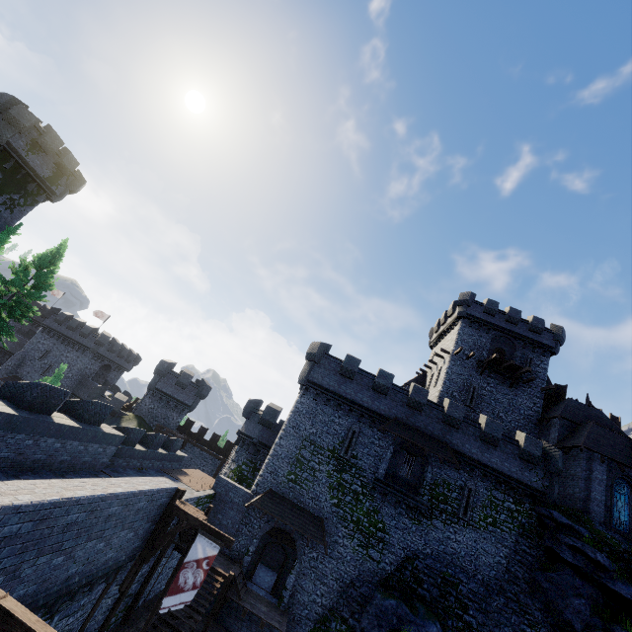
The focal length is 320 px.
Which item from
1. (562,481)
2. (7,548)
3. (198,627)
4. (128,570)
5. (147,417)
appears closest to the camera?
(7,548)

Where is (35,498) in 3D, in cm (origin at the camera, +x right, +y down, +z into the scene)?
(-623, 404, 701)

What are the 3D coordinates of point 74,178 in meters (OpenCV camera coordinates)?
(-24.13, -13.77, 31.58)

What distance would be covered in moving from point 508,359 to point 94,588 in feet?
121

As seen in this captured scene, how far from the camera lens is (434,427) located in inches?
987

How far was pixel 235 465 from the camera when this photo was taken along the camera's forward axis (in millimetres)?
29281

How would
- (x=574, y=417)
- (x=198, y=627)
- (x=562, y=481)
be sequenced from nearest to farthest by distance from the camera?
(x=198, y=627), (x=562, y=481), (x=574, y=417)

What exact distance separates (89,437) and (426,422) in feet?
72.6

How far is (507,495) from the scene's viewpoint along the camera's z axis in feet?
76.8

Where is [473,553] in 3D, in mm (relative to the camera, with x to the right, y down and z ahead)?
(10864, 16382, 21797)

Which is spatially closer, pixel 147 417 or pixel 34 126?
pixel 34 126

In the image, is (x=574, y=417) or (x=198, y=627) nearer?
(x=198, y=627)

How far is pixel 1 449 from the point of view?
964cm

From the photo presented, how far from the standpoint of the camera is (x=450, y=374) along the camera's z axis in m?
33.1

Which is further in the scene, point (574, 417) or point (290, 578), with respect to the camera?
point (574, 417)

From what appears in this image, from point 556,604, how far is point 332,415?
1815 centimetres

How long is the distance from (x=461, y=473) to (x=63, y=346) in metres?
55.3

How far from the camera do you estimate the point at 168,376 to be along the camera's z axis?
38.2 m

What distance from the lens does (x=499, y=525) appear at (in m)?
22.5

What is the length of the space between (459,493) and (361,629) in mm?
10705

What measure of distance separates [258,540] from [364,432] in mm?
10628

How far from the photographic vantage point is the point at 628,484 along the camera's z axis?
947 inches

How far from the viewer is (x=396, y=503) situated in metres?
22.9
